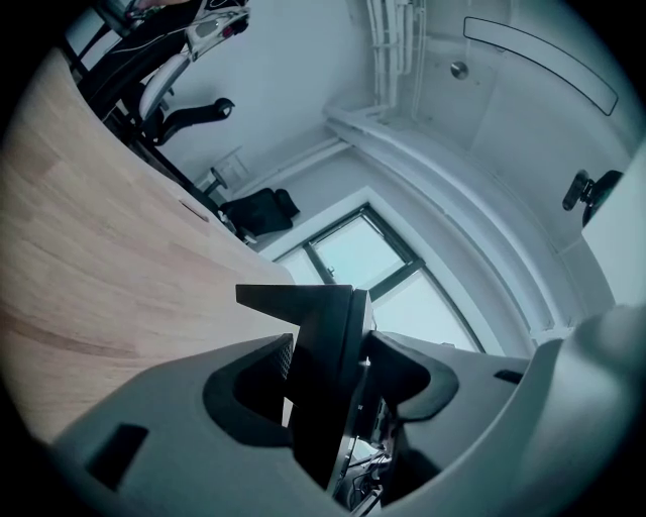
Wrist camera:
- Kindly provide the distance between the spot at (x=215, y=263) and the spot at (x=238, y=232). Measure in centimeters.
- 66.8 cm.
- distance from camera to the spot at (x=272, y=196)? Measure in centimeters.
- 148.4 cm.
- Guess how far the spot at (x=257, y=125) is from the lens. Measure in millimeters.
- 1367 mm.
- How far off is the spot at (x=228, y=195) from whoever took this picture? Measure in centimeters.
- 159.3 cm.
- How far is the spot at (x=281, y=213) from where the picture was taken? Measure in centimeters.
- 148.3 cm.
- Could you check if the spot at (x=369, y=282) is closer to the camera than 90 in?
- Yes.
